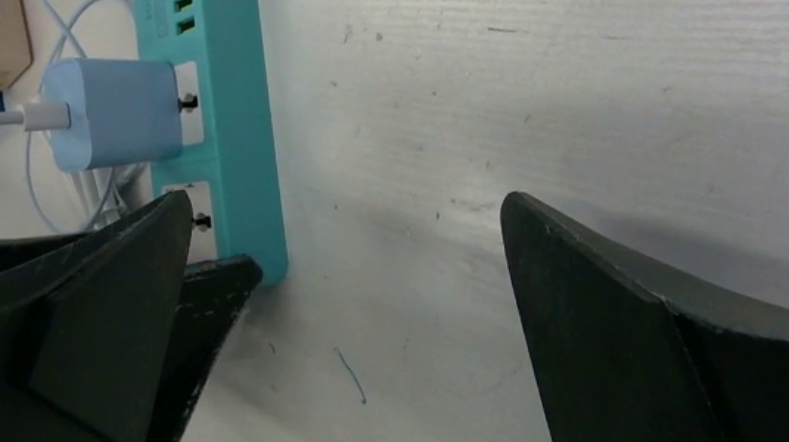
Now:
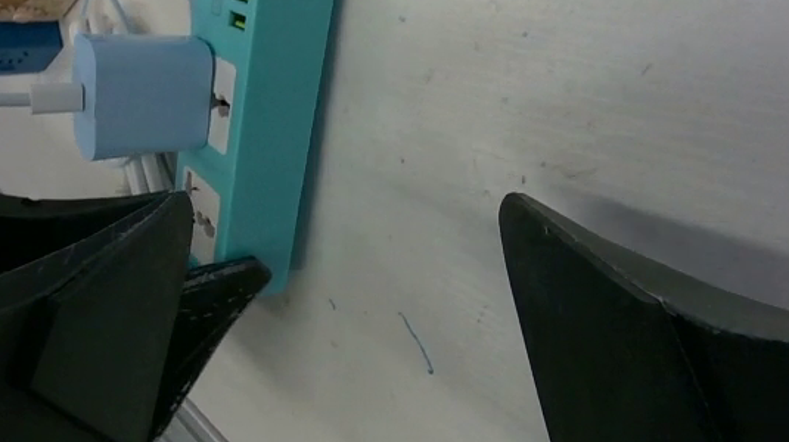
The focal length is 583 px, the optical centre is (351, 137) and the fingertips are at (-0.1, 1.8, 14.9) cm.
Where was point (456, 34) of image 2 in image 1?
[379, 95]
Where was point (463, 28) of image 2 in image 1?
[385, 90]
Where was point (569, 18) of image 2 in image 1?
[468, 80]
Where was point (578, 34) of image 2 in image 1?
[475, 92]
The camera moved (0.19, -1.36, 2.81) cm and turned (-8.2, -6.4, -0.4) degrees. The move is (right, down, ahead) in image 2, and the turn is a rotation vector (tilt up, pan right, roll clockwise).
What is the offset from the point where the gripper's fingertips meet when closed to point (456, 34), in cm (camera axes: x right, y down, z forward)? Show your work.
In image 1: (379, 95)
Lens distortion: small
With the camera's turn undone = (379, 95) rotated by (8.2, 6.4, 0.4) degrees = (447, 9)
Disparity in y = 9 - 34 = -25 px
Pixels from centre = 9 - 137 = -128 px
Depth = (focal length * move down - pixels from centre * move ahead) / disparity = (583 * (-1.36) - (-128) * 2.81) / (-25) = (-792.88 - (-359.68)) / (-25) = -433.2 / (-25) = 17.3 cm
Right of the camera = (x - centre x) * depth / focal length = (456 - 351) * 17.3 / 583 = 3.1 cm
Down from the camera = (y - centre y) * depth / focal length = (34 - 137) * 17.3 / 583 = -3.1 cm
Offset = (right, down, depth) - fingertips = (3.1, -3.1, 17.3) - (-0.1, 1.8, 14.9) = (3.2, -4.9, 2.4) cm
Between the fingers? no
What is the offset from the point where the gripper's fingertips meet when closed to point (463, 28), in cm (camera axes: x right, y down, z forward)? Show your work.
In image 1: (385, 90)
Lens distortion: small
With the camera's turn undone = (385, 90) rotated by (8.2, 6.4, 0.4) degrees = (453, 4)
Disparity in y = 4 - 28 = -24 px
Pixels from centre = 4 - 137 = -133 px
Depth = (focal length * move down - pixels from centre * move ahead) / disparity = (583 * (-1.36) - (-133) * 2.81) / (-24) = (-792.88 - (-373.73)) / (-24) = -419.15 / (-24) = 17.5 cm
Right of the camera = (x - centre x) * depth / focal length = (463 - 351) * 17.5 / 583 = 3.4 cm
Down from the camera = (y - centre y) * depth / focal length = (28 - 137) * 17.5 / 583 = -3.3 cm
Offset = (right, down, depth) - fingertips = (3.4, -3.3, 17.5) - (-0.1, 1.8, 14.9) = (3.5, -5.1, 2.6) cm
Between the fingers? no
